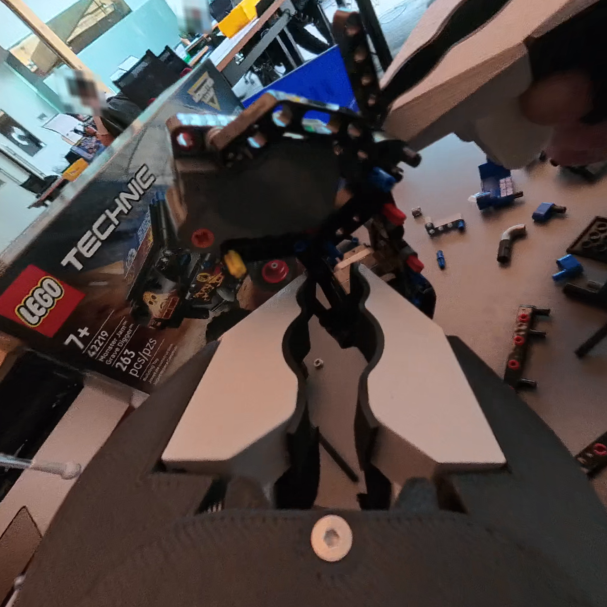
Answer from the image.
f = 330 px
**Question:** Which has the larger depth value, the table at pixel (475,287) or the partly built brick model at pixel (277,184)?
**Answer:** the table

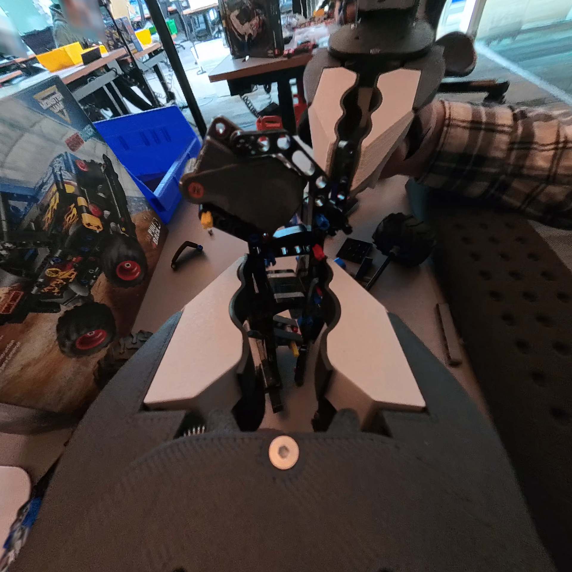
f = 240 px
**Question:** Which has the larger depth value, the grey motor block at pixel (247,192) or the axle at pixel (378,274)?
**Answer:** the axle

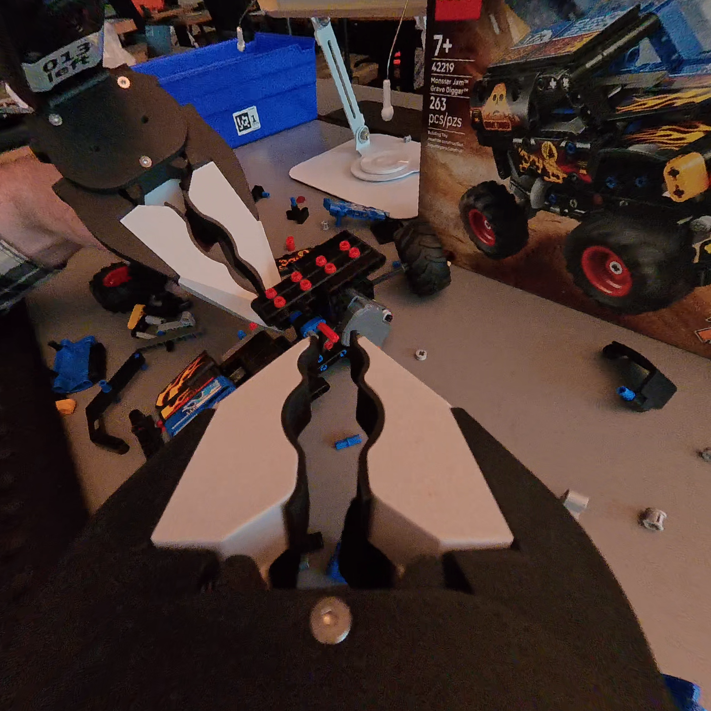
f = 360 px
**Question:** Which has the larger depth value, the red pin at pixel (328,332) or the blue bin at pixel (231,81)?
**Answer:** the blue bin

